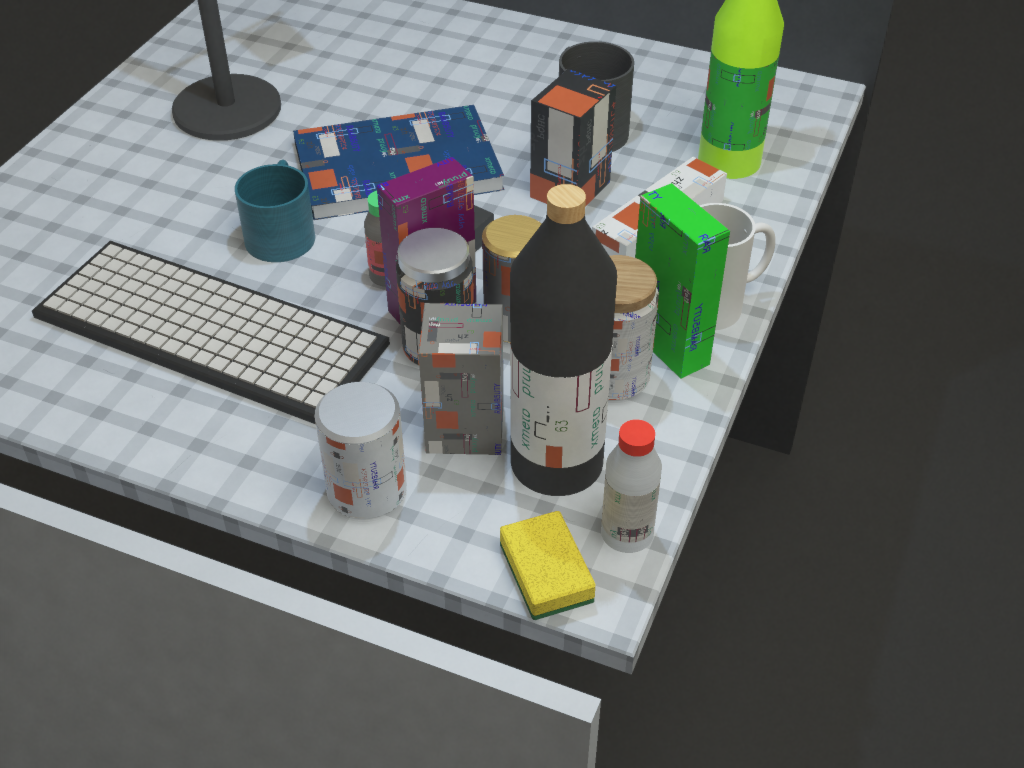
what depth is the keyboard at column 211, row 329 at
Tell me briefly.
4.4 feet or so.

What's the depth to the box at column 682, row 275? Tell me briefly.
Close to 4.0 feet.

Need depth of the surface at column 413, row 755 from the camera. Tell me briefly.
Roughly 3.3 feet.

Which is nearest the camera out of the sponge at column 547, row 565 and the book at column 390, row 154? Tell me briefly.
the sponge

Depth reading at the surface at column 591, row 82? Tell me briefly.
Estimated at 4.7 feet.

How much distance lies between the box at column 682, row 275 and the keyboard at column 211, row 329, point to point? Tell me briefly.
approx 1.6 feet

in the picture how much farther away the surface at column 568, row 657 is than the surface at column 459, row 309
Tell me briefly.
By about 2.4 feet.

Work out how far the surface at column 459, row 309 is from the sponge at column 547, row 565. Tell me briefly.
About 0.8 feet, straight-line.

